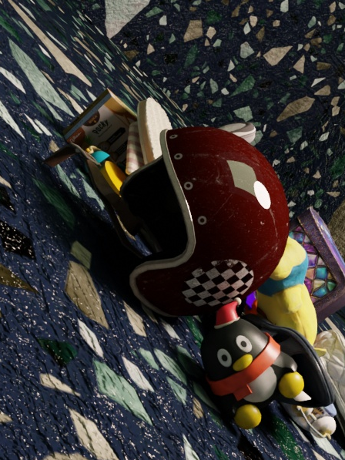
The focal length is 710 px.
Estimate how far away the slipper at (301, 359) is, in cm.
95.4
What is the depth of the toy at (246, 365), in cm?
80.3
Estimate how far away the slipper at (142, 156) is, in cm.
109.5
